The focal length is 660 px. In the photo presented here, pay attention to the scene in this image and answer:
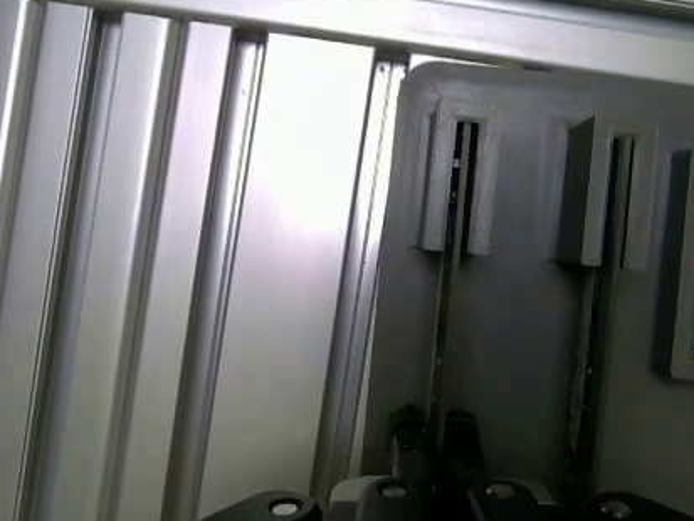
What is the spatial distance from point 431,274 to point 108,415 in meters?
0.096

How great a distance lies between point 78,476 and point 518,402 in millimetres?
121

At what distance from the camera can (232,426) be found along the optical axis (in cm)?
18.3

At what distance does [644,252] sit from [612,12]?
7.6 cm

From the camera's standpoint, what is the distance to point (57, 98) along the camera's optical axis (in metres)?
0.182

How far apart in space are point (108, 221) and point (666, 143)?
15.0 cm

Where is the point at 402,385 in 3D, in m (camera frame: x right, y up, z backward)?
(0.014, -0.032, -0.171)

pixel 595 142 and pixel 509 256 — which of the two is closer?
pixel 595 142

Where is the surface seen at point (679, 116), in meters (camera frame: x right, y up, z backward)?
(0.087, 0.038, -0.168)

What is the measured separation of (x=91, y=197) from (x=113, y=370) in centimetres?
4.8

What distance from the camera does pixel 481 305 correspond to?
0.558 feet

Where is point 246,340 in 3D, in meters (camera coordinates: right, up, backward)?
(-0.027, -0.022, -0.182)

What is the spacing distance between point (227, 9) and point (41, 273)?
8.8 centimetres

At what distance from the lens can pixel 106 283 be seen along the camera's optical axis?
0.602 feet

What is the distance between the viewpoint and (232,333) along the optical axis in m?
0.182

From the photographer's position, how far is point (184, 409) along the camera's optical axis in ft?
0.609

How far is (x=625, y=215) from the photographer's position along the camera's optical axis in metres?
0.148

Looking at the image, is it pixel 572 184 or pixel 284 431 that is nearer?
pixel 572 184

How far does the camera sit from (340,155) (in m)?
0.180

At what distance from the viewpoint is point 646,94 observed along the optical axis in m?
0.170
